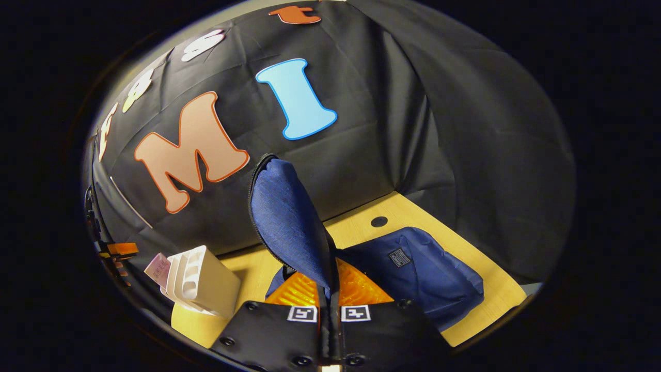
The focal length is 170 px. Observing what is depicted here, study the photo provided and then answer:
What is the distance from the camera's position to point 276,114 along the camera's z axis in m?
0.349

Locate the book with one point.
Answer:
(157, 268)

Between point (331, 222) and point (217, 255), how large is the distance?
579 mm

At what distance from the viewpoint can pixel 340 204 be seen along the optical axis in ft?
1.739

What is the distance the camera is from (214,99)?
0.908 feet

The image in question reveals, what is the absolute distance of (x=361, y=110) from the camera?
399mm

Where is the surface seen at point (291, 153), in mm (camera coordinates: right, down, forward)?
(-103, -110, 407)

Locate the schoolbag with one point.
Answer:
(428, 273)

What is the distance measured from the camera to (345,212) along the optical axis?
0.605 m

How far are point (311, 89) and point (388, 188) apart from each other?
44.4 cm

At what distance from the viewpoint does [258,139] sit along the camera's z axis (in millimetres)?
367

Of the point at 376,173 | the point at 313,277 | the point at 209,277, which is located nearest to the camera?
the point at 313,277

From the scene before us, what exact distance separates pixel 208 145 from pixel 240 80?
21.0 centimetres

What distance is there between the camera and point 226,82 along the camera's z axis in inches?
10.53

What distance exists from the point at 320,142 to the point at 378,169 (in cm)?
21.2

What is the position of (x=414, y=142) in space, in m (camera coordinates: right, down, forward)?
(0.293, -0.192, 0.500)

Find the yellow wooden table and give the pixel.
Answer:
(496, 289)

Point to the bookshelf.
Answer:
(204,281)

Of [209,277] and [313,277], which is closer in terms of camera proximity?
[313,277]

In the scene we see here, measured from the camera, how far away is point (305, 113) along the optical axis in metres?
0.366

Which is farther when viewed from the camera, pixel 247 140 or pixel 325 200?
pixel 325 200
